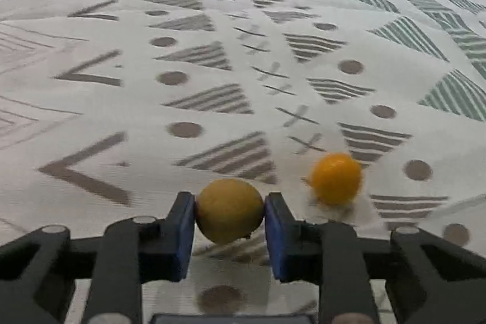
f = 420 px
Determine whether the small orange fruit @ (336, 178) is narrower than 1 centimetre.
No.
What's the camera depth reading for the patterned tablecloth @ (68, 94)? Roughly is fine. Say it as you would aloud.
Twenty-three centimetres.
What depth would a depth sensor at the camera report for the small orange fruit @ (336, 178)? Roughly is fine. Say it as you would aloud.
Nineteen centimetres.
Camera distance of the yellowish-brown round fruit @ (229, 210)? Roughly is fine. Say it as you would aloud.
Fourteen centimetres.
